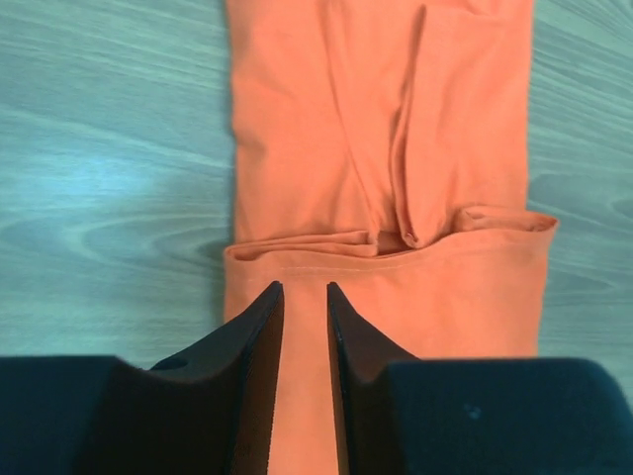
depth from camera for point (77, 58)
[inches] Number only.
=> 7.5
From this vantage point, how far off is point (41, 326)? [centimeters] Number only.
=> 19.4
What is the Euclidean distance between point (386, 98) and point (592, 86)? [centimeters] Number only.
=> 20.6
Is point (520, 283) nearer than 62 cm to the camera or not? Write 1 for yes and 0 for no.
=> 1
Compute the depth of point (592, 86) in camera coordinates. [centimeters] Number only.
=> 31.9
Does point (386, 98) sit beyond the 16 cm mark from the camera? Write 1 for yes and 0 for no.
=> 1
